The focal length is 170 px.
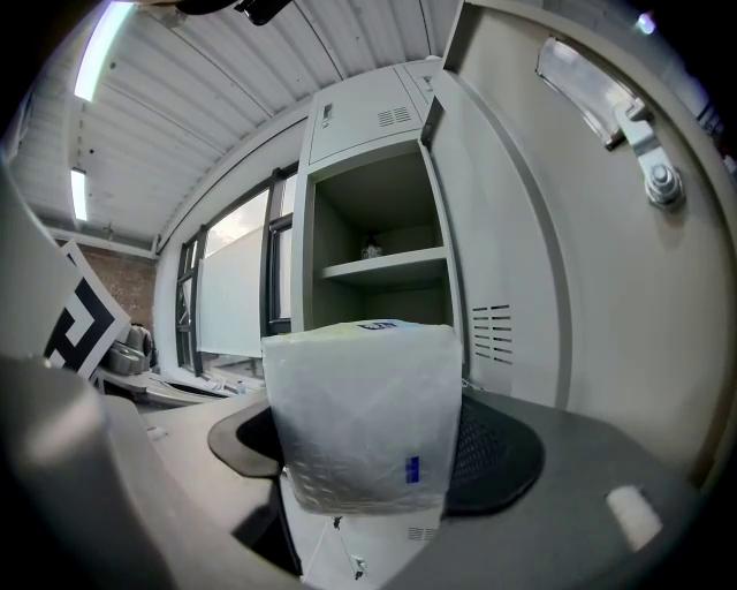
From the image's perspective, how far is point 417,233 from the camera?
2.011 feet

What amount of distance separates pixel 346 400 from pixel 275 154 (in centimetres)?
203.9

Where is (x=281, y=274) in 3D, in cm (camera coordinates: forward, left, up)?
(130.2, 69.7, 17.8)

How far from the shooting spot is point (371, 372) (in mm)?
68

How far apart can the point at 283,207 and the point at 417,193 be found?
1.398 metres

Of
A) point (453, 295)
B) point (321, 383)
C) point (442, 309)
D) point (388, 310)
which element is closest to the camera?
point (321, 383)

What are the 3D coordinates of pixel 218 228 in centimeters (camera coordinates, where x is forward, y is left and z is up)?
(184.7, 205.1, 93.3)

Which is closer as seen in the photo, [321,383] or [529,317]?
[321,383]

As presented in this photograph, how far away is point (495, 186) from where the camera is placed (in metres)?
0.123

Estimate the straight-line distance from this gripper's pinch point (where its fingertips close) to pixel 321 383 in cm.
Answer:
4.4

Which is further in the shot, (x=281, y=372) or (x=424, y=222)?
(x=424, y=222)

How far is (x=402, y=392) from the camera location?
0.219 feet

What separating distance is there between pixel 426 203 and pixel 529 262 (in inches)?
17.98

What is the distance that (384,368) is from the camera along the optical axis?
0.068m

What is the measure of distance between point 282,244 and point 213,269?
1282mm

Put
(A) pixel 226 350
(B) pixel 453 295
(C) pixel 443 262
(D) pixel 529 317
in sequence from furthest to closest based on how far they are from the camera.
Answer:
(A) pixel 226 350
(C) pixel 443 262
(B) pixel 453 295
(D) pixel 529 317

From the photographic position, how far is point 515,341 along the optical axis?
122mm

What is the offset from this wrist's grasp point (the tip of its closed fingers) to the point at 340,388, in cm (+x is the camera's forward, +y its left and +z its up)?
(-3.9, 0.5, 1.5)

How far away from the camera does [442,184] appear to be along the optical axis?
0.758 feet

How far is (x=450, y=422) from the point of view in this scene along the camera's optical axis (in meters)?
0.066

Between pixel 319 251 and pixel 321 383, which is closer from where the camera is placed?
pixel 321 383

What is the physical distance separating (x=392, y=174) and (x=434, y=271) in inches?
9.62

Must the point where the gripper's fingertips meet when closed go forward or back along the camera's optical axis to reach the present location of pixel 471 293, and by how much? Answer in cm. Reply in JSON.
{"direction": "forward", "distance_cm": 9.0}

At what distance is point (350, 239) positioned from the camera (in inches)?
21.01

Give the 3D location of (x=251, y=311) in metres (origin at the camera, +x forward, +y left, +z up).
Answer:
(1.358, 1.026, -0.128)

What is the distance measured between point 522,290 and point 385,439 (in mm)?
143

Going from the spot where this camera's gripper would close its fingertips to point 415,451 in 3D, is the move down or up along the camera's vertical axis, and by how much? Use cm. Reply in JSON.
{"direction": "down", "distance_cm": 2.0}
